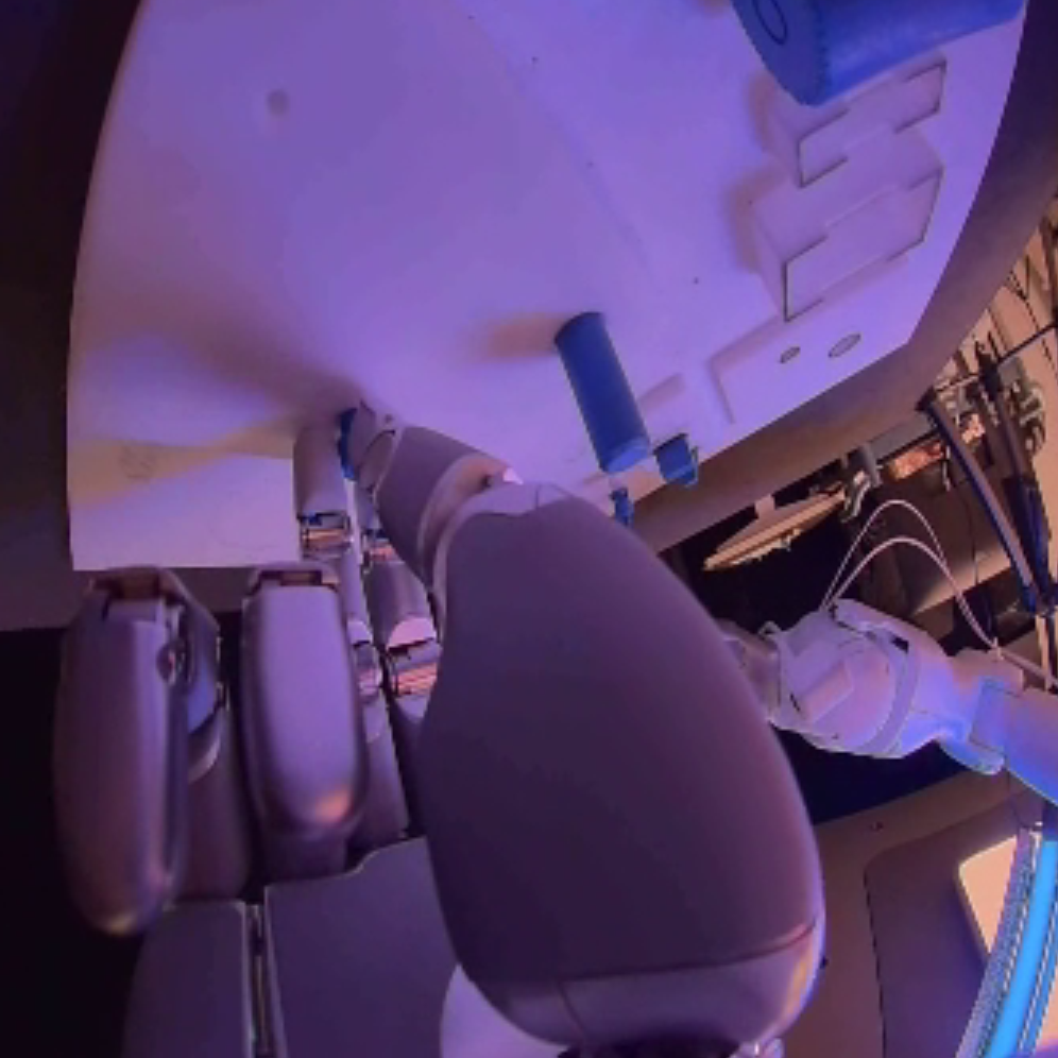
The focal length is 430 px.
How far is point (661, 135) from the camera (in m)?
0.077
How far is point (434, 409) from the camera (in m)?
0.152
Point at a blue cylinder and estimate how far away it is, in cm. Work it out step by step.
Location: (607, 406)
Endpoints: (576, 316), (629, 466)
Size in pixels = sqrt((629 - 576)^2 + (466 - 316)^2) = 159 px
True size: about 4.1 cm
Depth = focal length * true size / size in pixels = 430 * 4.1 / 159 = 11.1 cm
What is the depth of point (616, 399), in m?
0.113
